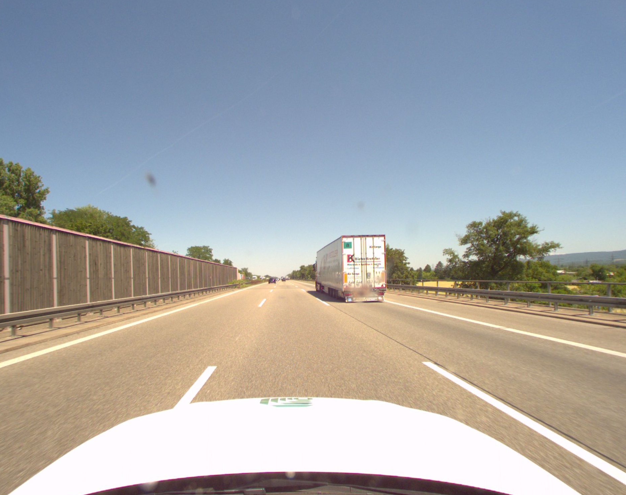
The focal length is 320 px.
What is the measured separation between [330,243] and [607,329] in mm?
16414

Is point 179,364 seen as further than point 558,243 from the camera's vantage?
No

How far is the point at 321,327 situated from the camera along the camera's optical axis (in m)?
9.72

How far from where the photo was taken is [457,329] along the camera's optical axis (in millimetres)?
9426

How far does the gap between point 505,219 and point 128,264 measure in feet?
189

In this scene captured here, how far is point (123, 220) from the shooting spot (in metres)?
55.9

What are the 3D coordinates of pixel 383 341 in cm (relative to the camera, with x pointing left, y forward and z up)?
(-161, 761, -217)

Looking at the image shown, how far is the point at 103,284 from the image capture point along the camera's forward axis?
45.1 ft

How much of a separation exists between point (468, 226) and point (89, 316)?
59.4m

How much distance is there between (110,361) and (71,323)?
6066 millimetres

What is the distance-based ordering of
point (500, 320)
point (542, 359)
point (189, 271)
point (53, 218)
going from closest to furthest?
1. point (542, 359)
2. point (500, 320)
3. point (189, 271)
4. point (53, 218)

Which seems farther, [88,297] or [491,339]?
[88,297]

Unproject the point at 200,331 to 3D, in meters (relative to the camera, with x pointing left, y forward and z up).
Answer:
(3.28, 8.93, -2.41)

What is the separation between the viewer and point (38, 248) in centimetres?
1000

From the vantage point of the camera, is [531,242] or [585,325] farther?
[531,242]

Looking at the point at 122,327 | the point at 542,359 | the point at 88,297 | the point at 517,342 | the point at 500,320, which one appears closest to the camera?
the point at 542,359

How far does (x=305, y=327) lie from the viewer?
9639 millimetres

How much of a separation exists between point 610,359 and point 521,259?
60.8 m

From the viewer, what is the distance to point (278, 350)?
21.8 ft

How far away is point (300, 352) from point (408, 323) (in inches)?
203

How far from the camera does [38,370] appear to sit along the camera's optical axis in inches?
197

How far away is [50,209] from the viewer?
49495 mm

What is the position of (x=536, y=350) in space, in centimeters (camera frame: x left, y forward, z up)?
(-437, 674, -204)
